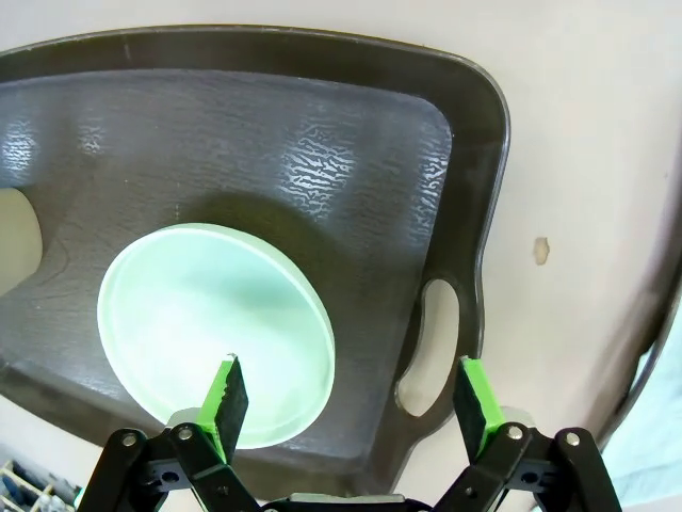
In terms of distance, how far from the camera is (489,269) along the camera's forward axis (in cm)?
19.4

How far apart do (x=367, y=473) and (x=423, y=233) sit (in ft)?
0.570

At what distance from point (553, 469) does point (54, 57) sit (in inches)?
11.18

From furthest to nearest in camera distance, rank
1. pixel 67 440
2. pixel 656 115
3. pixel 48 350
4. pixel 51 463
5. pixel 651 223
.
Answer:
pixel 51 463 > pixel 67 440 > pixel 48 350 > pixel 651 223 > pixel 656 115

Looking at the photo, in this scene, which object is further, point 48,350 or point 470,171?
point 48,350

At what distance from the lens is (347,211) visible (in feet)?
0.612

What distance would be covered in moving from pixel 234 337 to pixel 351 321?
6.3 cm

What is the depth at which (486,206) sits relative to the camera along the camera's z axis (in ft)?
0.517

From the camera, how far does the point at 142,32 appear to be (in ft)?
0.451

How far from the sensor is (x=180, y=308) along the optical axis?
0.189 m

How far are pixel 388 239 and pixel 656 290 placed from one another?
0.594ft

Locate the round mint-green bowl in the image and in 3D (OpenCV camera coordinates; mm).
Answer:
(203,319), at (-74, 30, 194)

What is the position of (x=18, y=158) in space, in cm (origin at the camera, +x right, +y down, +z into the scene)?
(-21.5, -6.9, 18.4)

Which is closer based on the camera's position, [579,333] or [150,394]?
[150,394]

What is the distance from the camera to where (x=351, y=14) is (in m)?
0.155

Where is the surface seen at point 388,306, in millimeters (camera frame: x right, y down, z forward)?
(24, 24, 202)

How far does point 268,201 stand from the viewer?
7.36 inches

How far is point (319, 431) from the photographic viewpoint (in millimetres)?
238
